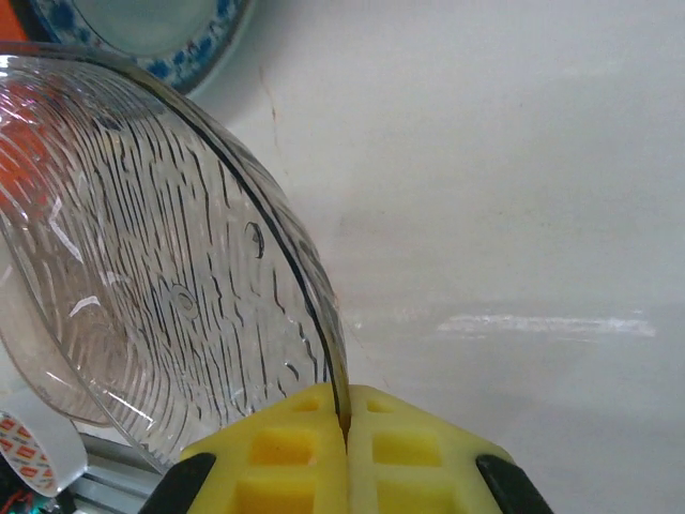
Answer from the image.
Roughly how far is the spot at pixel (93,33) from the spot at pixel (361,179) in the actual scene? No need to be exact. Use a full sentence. Taking depth into account, the spot at pixel (93,33) and the spot at pixel (361,179) are 14cm apart.
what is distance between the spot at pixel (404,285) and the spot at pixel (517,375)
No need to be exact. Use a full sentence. Taking depth into account, the spot at pixel (404,285) and the spot at pixel (517,375) are 5cm apart.
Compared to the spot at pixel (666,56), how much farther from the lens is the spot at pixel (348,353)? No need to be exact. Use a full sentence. The spot at pixel (348,353) is farther from the camera than the spot at pixel (666,56) by 8cm.
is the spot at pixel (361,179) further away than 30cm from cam No
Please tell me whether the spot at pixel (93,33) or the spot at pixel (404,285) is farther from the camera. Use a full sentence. In terms of distance to the camera, between the spot at pixel (93,33) and the spot at pixel (404,285) the larger belongs to the spot at pixel (93,33).
